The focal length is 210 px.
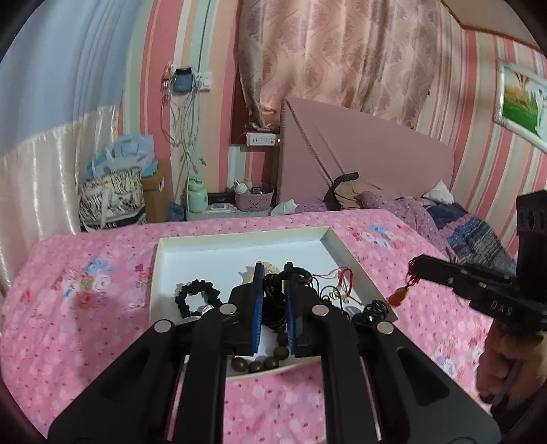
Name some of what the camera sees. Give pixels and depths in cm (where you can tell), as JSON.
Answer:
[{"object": "black cord", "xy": [274, 301]}, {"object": "white tray", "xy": [239, 244], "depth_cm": 37.4}, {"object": "bed", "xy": [85, 307]}]

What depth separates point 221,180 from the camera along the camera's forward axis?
41.26 inches

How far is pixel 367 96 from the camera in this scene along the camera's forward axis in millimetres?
1005

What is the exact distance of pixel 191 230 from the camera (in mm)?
395

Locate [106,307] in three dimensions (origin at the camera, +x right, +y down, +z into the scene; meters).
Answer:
(-0.244, 0.130, 0.217)

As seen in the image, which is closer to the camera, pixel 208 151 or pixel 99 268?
pixel 99 268

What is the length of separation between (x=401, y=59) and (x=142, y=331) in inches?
66.19

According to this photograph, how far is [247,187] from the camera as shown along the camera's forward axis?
106.0 centimetres

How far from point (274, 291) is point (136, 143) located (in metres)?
0.94

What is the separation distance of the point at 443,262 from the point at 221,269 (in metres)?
0.31

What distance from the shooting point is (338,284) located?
33.4 cm

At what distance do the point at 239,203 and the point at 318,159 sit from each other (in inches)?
17.87

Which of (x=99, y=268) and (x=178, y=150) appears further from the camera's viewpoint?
(x=178, y=150)

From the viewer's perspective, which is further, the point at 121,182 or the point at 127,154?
the point at 127,154

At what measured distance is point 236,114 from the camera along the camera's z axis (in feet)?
2.92

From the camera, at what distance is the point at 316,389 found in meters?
0.18

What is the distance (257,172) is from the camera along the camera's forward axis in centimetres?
109.8

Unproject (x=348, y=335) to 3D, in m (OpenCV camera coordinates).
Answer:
(0.027, 0.042, 0.064)
